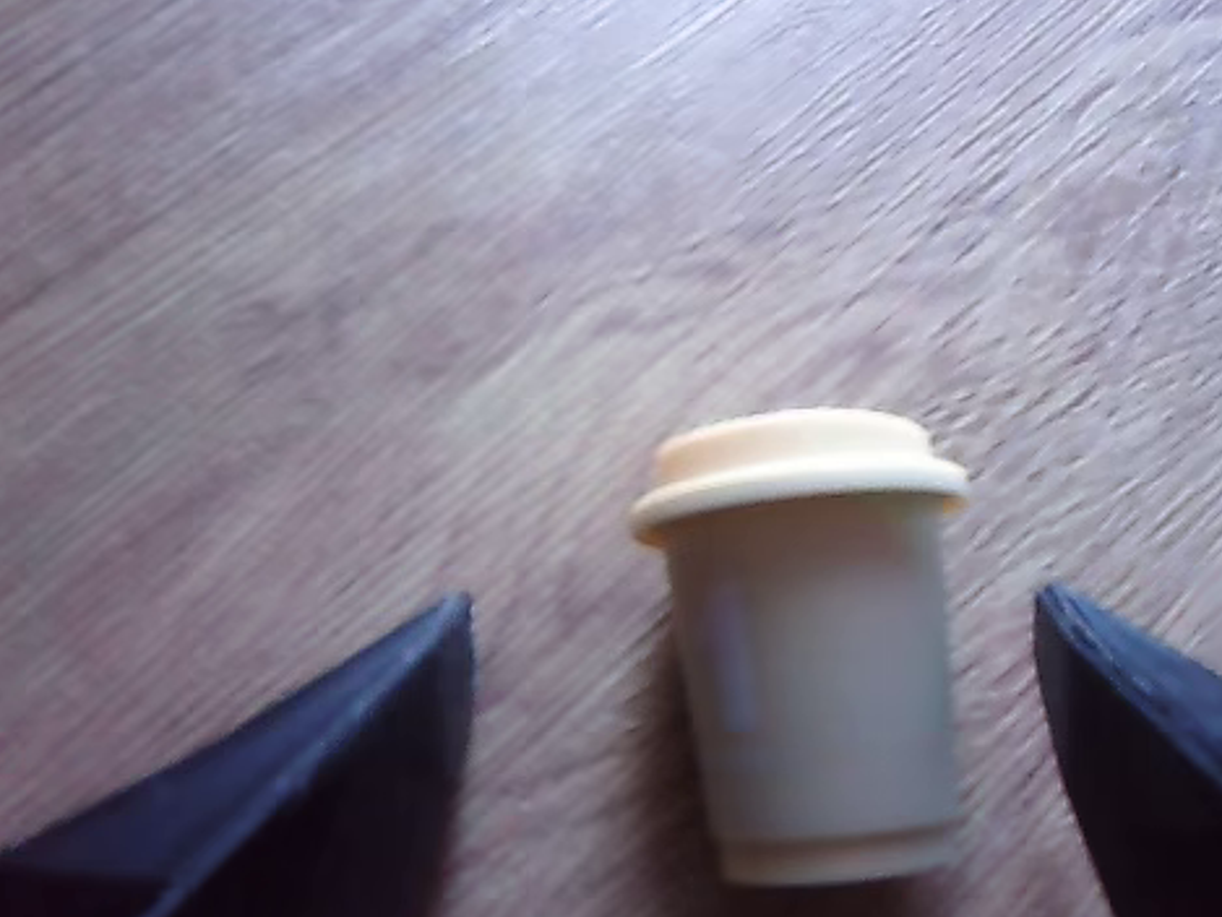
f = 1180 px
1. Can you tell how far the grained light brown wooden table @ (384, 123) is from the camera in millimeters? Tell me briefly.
I'd say 172 mm.
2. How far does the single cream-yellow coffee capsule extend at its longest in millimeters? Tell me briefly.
That's around 45 mm.
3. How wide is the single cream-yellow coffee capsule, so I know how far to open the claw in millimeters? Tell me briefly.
28 mm
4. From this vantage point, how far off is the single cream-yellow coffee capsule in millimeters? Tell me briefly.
Estimated at 115 mm.
